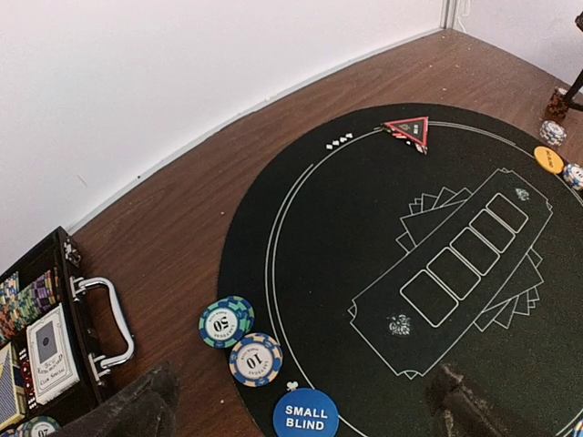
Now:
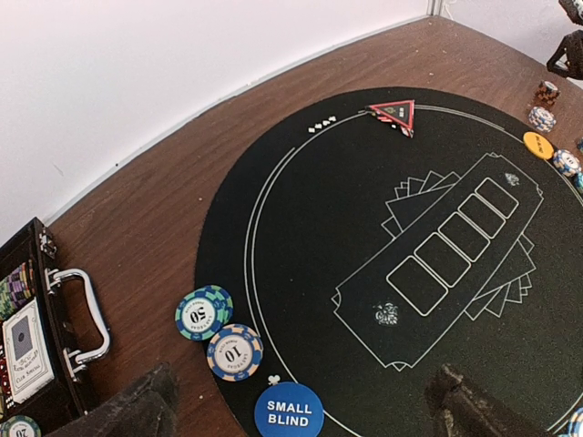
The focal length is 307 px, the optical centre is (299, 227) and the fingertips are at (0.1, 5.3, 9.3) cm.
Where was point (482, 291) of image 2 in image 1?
[491, 304]
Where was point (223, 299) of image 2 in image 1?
[245, 310]
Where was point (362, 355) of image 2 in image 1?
[375, 364]
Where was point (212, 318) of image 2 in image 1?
[235, 327]
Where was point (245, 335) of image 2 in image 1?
[266, 343]
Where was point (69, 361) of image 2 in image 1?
[94, 366]
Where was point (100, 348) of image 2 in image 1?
[124, 353]
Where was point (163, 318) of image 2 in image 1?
[187, 326]
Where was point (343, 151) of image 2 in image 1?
[360, 168]
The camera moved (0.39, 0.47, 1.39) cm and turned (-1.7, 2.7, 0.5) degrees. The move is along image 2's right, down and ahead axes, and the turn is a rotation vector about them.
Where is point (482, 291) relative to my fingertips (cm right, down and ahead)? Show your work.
Match in image 1: (491, 304)
Lens distortion: too large to triangulate
Estimated depth ≈ 22.5 cm
Right of the camera ≈ 15.5 cm
Down from the camera ≈ 5.4 cm
From the fingertips = (right, down, depth) − fingertips = (15.5, 5.4, 22.5) − (0.1, 5.3, 9.3) = (15.4, 0.1, 13.2) cm
Would the fingertips close on that exact spot? no
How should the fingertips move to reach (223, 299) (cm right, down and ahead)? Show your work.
Match in image 1: (245, 310)
Lens distortion: small
Corrected for the turn = (245, 310) rotated by (1.7, -2.7, -0.5) degrees = (231, 302)
Parallax in x = 231 − 223 = 8 px, too small to triangulate
Estimated depth ≈ 23.5 cm
Right of the camera ≈ -6.0 cm
Down from the camera ≈ 5.7 cm
From the fingertips = (right, down, depth) − fingertips = (-6.0, 5.7, 23.5) − (0.1, 5.3, 9.3) = (-6.1, 0.4, 14.2) cm
Would the fingertips close on that exact spot? no
